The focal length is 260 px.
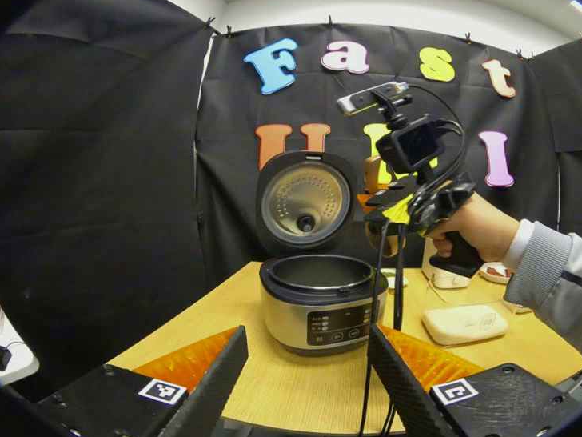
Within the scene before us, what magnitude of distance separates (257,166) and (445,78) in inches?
38.34

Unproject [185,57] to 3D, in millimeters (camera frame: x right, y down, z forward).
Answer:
(-505, -818, 862)

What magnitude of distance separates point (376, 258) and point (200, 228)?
0.769 meters

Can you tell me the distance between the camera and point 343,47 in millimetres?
919

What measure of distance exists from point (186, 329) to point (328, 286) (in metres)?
0.320

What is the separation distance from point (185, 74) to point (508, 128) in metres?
1.459

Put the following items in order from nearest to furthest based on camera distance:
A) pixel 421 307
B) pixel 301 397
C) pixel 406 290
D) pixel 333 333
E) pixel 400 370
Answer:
1. pixel 400 370
2. pixel 301 397
3. pixel 333 333
4. pixel 421 307
5. pixel 406 290

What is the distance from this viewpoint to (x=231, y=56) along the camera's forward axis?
997mm

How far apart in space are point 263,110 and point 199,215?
1.928 feet

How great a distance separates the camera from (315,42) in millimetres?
936

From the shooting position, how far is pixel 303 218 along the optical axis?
56.9 centimetres

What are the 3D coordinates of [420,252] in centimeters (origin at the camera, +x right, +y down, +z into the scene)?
(51.7, 15.7, 92.7)

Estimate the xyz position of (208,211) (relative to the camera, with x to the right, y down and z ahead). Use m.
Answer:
(-0.365, -0.034, 1.085)

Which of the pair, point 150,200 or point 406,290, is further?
point 150,200

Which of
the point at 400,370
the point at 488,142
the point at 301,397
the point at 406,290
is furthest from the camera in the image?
the point at 488,142

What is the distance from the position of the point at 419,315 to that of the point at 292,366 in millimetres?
319

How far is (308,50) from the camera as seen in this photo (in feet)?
3.106

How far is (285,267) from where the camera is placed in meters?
0.496

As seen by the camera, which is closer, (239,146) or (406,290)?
(406,290)

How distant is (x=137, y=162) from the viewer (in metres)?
0.806

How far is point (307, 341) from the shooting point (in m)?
0.371

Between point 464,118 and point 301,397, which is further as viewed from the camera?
point 464,118

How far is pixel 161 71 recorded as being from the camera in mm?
788
